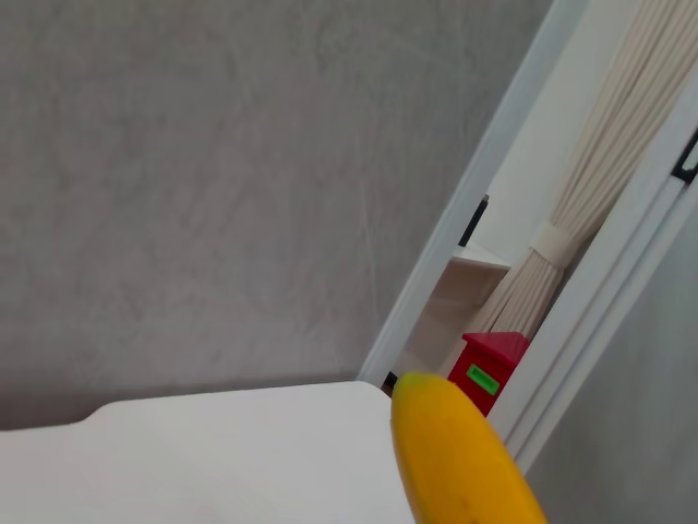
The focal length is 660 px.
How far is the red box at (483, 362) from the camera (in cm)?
178.1
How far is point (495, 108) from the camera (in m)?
0.744
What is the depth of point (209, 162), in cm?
52.6
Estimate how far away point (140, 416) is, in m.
0.575
